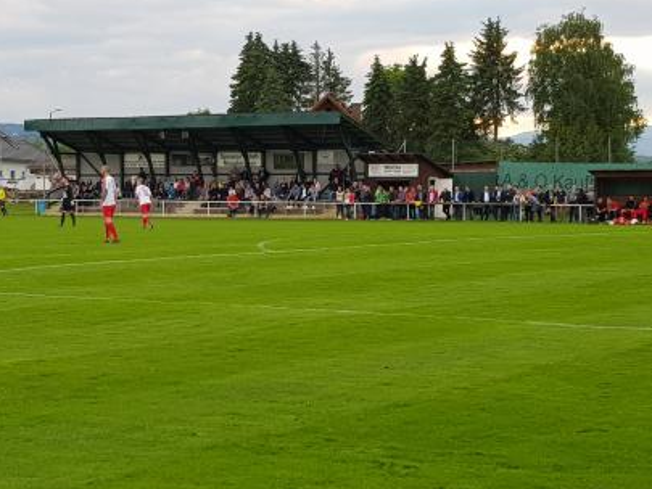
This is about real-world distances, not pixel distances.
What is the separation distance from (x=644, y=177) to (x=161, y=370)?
50280mm

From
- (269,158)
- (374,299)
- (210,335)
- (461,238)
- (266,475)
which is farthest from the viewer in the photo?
(269,158)

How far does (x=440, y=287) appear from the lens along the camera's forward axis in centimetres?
2062

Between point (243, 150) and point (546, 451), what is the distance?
69645 mm

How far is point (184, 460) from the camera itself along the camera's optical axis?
333 inches

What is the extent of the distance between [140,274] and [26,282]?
235 centimetres

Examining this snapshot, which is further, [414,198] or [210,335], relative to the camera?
[414,198]

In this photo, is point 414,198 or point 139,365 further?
point 414,198

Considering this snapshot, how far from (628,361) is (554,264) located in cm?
1318

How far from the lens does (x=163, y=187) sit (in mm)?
77178

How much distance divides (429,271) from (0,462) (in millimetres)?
16181

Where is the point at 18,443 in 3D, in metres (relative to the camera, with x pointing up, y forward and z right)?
(-1.28, 8.90, -1.98)

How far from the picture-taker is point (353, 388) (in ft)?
36.4

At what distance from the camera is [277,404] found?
408 inches

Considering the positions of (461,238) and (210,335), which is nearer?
(210,335)

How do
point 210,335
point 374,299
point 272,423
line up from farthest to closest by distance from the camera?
point 374,299
point 210,335
point 272,423

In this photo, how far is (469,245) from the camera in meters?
33.5

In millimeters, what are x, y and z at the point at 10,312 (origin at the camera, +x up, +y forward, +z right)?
(-831, 16742, -3827)

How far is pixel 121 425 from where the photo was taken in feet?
31.1

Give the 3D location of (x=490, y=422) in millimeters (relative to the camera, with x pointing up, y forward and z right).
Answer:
(-1240, 9758, 1144)

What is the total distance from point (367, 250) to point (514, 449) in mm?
22172

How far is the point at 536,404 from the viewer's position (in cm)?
1045

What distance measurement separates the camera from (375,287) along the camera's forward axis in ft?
67.7
